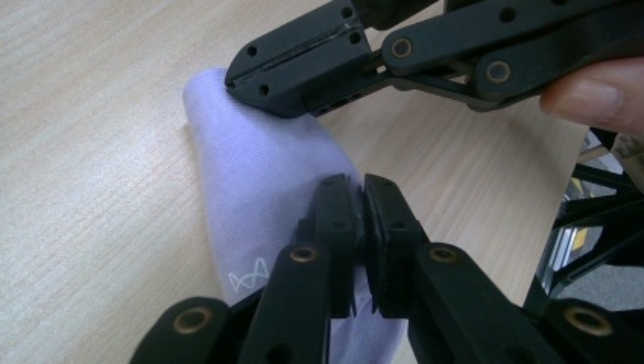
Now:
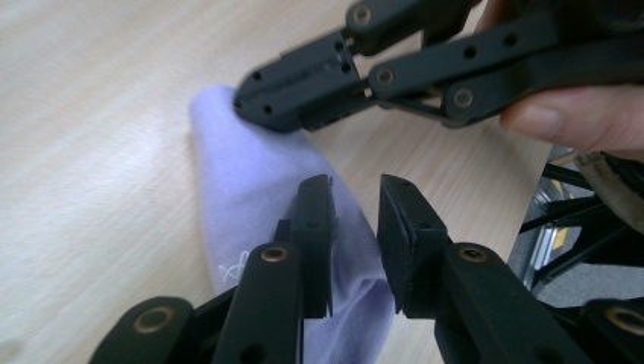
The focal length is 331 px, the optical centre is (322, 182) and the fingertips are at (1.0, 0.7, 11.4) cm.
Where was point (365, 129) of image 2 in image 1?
[381, 120]
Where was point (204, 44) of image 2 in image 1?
[203, 27]
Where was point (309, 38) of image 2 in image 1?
[312, 9]
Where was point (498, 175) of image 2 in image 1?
[526, 171]
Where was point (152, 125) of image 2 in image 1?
[145, 115]
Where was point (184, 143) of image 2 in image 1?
[181, 136]
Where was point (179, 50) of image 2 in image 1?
[176, 34]
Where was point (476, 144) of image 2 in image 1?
[502, 138]
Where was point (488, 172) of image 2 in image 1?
[515, 168]
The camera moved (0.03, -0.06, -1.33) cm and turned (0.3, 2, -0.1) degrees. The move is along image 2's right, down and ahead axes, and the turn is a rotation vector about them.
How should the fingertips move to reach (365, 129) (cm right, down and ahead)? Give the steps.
Same point in image 1: (381, 120)
Lens distortion: small
Corrected for the turn = (381, 120) rotated by (-0.3, -2, 0.1) degrees = (369, 122)
Disparity in y = 122 - 129 = -7 px, too small to triangulate
Depth by eye: about 16.2 cm
Right of the camera = (x - centre x) * depth / focal length = (365 - 322) * 16.2 / 331 = 2.1 cm
Down from the camera = (y - centre y) * depth / focal length = (129 - 182) * 16.2 / 331 = -2.6 cm
Offset = (right, down, depth) - fingertips = (2.1, -2.6, 16.2) - (1.0, 0.7, 11.4) = (1.1, -3.3, 4.8) cm
Would closing now pinch that exact spot? no
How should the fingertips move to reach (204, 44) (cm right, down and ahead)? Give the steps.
Same point in image 1: (203, 27)
Lens distortion: small
Corrected for the turn = (203, 27) rotated by (-0.3, -2, 0.1) degrees = (190, 27)
Disparity in y = 27 - 44 = -17 px
Pixels from centre = 27 - 182 = -155 px
Depth = (focal length * move down - pixels from centre * move ahead) / disparity = (331 * (-0.06) - (-155) * (-1.33)) / (-17) = (-19.86 - 206.15) / (-17) = -226.01 / (-17) = 13.3 cm
Right of the camera = (x - centre x) * depth / focal length = (204 - 322) * 13.3 / 331 = -4.7 cm
Down from the camera = (y - centre y) * depth / focal length = (44 - 182) * 13.3 / 331 = -5.5 cm
Offset = (right, down, depth) - fingertips = (-4.7, -5.5, 13.3) - (1.0, 0.7, 11.4) = (-5.7, -6.2, 1.9) cm
Would closing now pinch that exact spot? no
